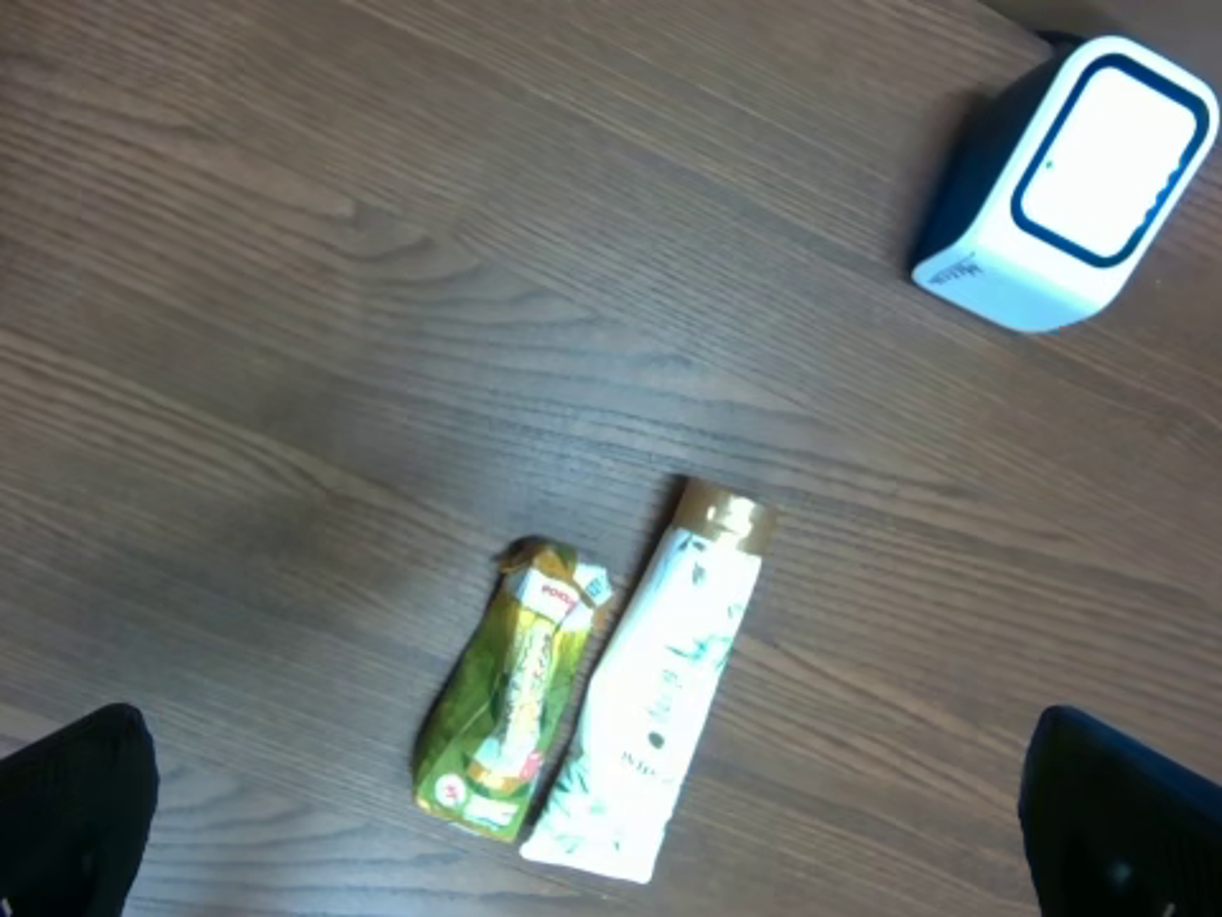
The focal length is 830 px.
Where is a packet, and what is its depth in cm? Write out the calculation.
Pixel: (495, 722)
Opposite edges: (454, 821), (561, 545)
Size in pixels = sqrt((561 - 454)^2 + (821 - 545)^2) = 296 px
Physical size ≈ 13.6 cm
Depth = focal length * physical size / size in pixels = 830 * 13.6 / 296 = 38.1 cm
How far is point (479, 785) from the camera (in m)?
0.38
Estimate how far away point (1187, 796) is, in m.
0.07
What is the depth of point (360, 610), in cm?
40.9
